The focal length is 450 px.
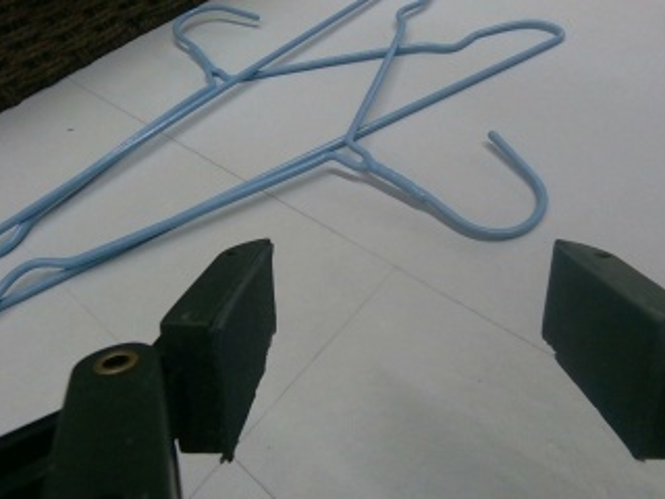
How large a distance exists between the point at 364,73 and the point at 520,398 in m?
0.21

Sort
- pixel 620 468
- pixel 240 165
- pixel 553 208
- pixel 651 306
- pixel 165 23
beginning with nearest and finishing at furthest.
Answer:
pixel 651 306 → pixel 620 468 → pixel 553 208 → pixel 240 165 → pixel 165 23

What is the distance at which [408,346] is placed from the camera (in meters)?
0.17

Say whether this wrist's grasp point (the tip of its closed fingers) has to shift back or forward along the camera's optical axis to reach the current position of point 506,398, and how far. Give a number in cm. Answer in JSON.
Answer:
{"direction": "forward", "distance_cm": 3.6}

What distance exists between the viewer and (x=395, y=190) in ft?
0.70

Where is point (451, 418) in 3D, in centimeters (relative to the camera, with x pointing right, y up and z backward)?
(4.0, -5.6, -14.6)

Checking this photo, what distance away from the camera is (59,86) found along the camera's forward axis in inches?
12.66

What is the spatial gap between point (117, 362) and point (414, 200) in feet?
0.53

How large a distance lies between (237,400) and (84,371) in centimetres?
2.3

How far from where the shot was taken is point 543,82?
0.816 ft

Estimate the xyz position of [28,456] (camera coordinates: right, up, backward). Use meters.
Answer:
(-0.040, -0.027, -0.063)

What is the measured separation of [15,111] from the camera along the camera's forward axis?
0.31 meters

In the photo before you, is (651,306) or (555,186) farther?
(555,186)

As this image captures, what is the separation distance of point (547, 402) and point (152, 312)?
15.5cm

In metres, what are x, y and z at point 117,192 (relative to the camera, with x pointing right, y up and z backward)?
(-0.111, 0.030, -0.245)

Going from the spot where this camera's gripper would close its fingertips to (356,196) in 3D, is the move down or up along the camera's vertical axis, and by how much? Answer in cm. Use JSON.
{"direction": "up", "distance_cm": 3.2}

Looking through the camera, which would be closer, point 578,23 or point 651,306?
point 651,306

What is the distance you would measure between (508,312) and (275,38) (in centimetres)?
25.7

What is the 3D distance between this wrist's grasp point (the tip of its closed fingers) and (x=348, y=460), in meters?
0.07

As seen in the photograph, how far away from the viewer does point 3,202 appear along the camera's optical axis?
254mm

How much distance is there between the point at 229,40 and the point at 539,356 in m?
0.30

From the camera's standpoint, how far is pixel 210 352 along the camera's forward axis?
0.07 meters

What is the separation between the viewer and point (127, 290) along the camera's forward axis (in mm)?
203

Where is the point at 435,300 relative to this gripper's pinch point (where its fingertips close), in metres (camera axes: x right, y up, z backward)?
(0.022, -0.014, -0.064)

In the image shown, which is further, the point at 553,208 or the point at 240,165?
the point at 240,165

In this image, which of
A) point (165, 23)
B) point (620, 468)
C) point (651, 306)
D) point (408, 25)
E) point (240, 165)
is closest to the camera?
point (651, 306)

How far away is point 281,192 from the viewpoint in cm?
22.6
